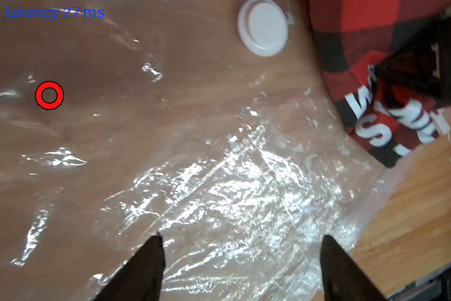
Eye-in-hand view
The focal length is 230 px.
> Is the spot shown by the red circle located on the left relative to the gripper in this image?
Yes
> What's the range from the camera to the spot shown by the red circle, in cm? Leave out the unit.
18.4
